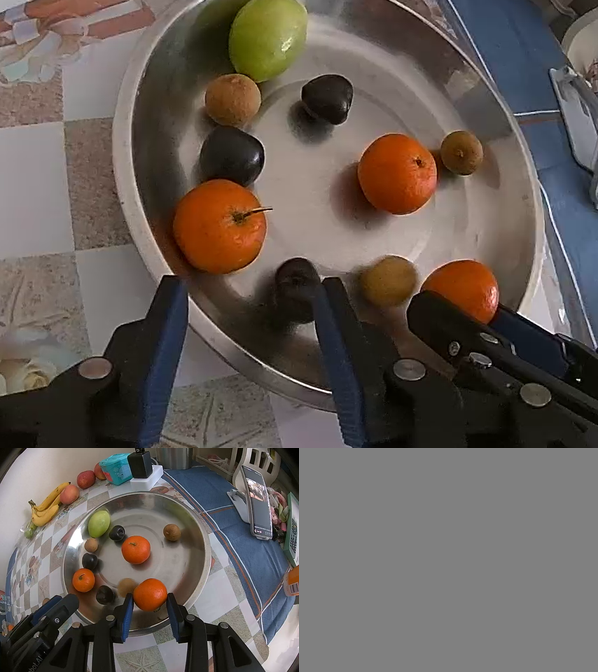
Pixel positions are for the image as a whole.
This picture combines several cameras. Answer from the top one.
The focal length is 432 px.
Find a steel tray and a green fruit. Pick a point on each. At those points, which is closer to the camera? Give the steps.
Steel tray: at (125, 130), depth ~ 15.7 cm
Green fruit: at (266, 35), depth ~ 19.7 cm
Depths: 15.7 < 19.7
Closer: steel tray
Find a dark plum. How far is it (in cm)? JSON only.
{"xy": [296, 289], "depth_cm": 16.9}
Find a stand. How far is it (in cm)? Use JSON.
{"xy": [578, 120], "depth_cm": 31.9}
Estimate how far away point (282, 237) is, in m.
0.192
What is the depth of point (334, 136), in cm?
22.4
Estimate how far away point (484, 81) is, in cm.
23.8
